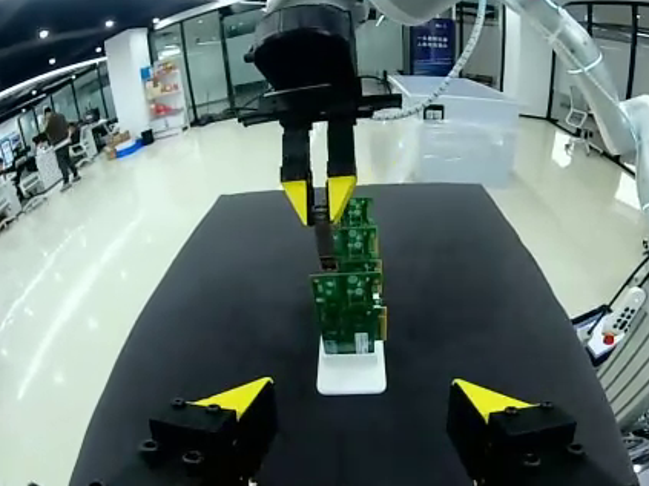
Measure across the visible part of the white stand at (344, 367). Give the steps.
Actual span ≈ 7.9 cm
Endpoints: (318, 367), (384, 367)
Apparent span = 384 - 318 = 66 px
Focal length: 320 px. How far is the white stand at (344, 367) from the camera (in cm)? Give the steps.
Depth = focal length · actual span / apparent span = 320 · 7.9 / 66 = 38.3 cm
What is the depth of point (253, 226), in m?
0.655
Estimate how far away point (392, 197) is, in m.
0.742
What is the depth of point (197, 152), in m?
3.757
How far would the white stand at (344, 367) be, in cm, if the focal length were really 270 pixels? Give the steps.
Depth = focal length · actual span / apparent span = 270 · 7.9 / 66 = 32.3 cm
